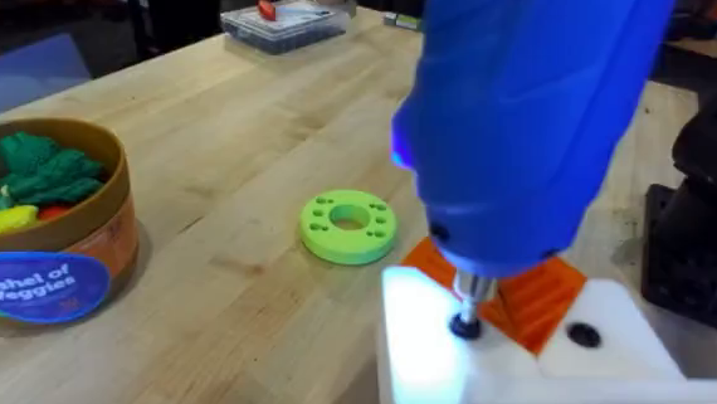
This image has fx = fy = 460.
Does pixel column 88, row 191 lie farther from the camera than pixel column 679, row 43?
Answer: No.
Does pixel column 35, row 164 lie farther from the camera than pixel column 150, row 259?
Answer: No.
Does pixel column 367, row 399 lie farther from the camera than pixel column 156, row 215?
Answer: No.
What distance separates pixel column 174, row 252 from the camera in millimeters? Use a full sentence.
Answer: The depth at pixel column 174, row 252 is 389 mm.
